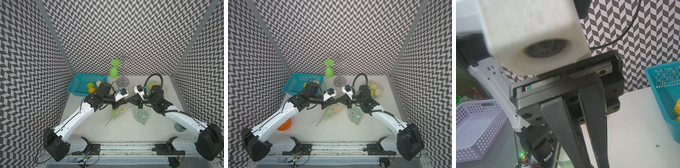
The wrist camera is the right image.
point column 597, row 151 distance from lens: 4.3 inches
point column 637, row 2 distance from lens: 20.5 inches
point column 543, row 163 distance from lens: 18.1 inches
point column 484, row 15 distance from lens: 1.9 inches
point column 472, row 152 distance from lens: 21.8 inches
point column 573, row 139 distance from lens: 4.3 inches
